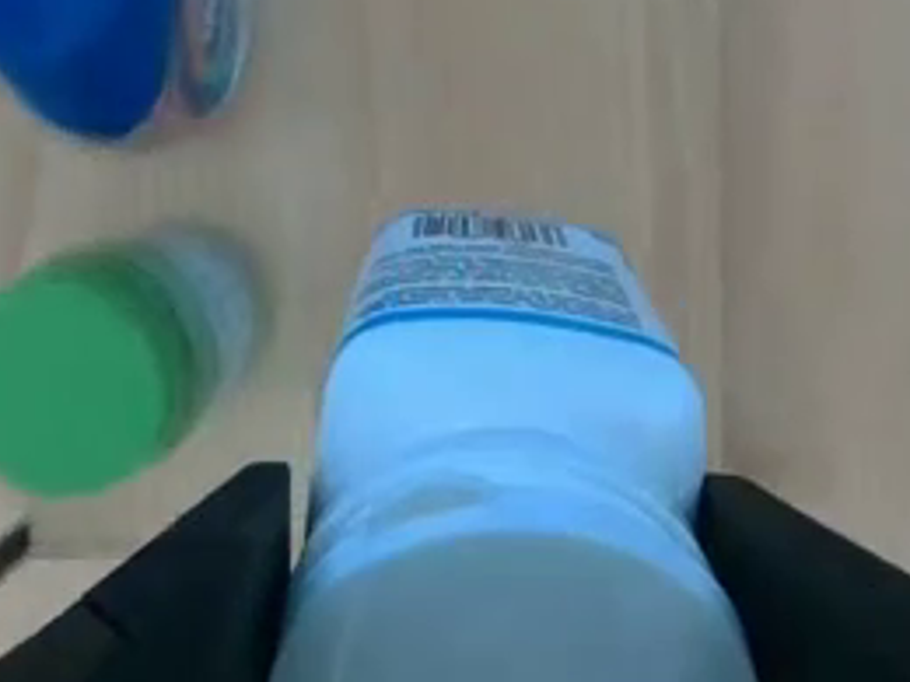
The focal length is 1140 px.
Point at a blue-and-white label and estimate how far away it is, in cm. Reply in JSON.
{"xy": [505, 288], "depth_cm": 11.4}
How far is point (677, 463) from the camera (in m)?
0.103
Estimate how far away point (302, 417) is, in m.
0.318
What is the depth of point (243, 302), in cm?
28.6
